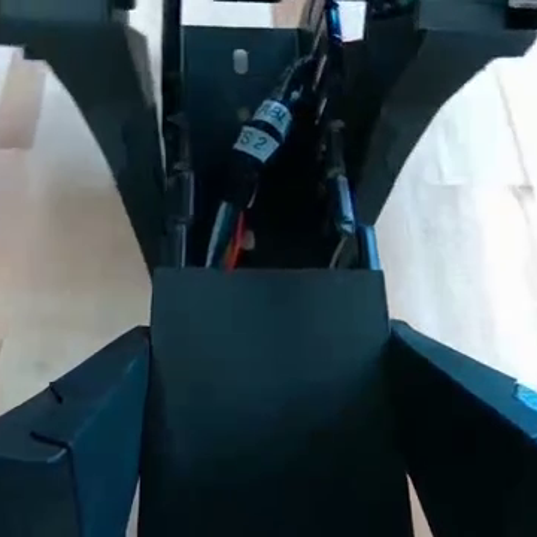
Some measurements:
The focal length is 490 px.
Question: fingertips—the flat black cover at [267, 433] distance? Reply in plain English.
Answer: The distance from the fingertips to the flat black cover at [267, 433] is 0.9 inches.

